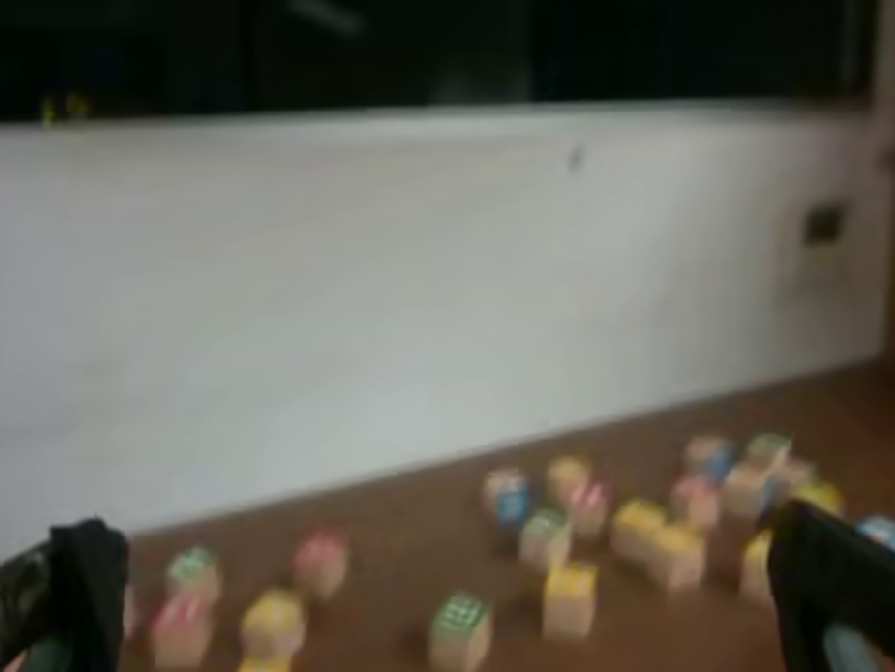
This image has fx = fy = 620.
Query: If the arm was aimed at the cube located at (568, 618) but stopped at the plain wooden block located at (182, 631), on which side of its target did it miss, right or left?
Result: Left
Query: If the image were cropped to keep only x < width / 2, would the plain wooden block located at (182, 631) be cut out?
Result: No
